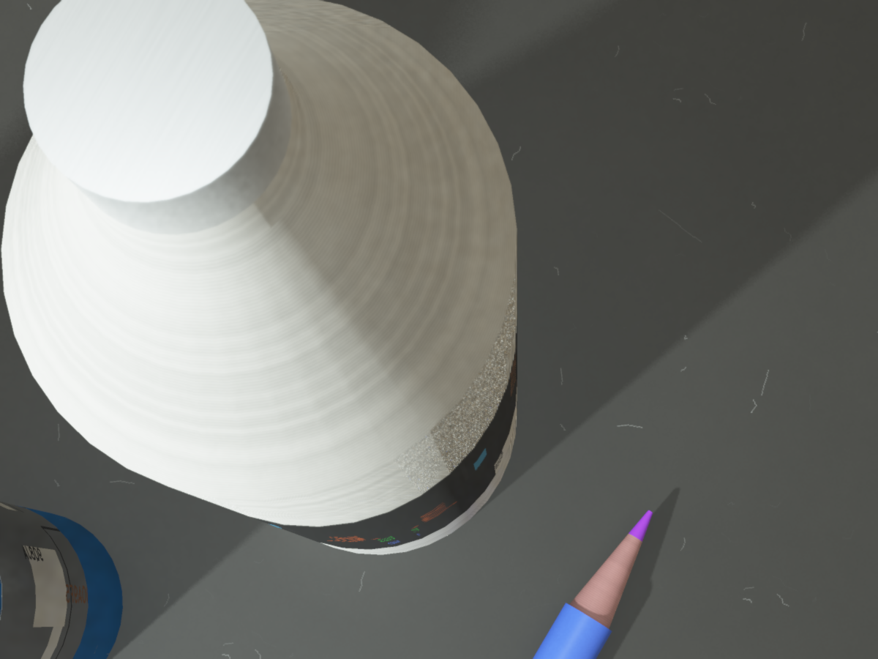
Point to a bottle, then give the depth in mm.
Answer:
[268,263], 209 mm

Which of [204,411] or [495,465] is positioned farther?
[495,465]

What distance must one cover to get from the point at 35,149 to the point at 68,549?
21.5 cm

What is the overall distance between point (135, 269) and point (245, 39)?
4.2cm

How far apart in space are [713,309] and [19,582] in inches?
9.08

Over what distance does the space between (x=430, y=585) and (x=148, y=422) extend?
0.822 ft

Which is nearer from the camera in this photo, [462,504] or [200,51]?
[200,51]

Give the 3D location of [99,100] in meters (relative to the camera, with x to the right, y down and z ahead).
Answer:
(-0.040, -0.027, 0.182)

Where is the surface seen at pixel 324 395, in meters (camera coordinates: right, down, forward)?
(-0.017, 0.010, 0.233)

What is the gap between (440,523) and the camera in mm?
423

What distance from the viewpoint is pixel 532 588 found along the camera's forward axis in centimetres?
47.5

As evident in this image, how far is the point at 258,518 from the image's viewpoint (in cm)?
32.8

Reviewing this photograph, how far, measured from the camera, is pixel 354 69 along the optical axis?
0.230 m

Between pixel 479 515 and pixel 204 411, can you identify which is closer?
pixel 204 411

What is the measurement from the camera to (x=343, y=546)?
0.429 meters

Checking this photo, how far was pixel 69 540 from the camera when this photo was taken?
0.447m

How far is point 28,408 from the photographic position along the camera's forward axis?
0.494 meters

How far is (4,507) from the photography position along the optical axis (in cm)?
41.7
